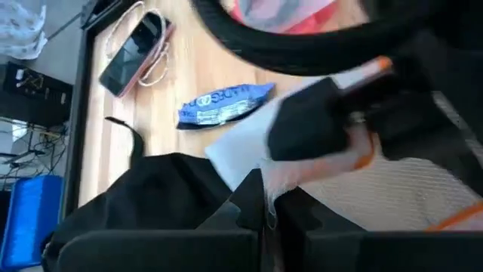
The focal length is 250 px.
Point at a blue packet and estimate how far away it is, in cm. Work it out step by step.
Position in the image: (229, 104)
Edges: (221, 89), (229, 121)
Apparent span = √((229 - 221)² + (121 - 89)²) = 33 px
Actual span ≈ 4.2 cm
Distance from the camera = focal length × actual span / apparent span = 250 × 4.2 / 33 = 31.8 cm
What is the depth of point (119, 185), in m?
0.241
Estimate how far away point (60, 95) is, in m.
2.086
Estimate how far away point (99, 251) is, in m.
0.035
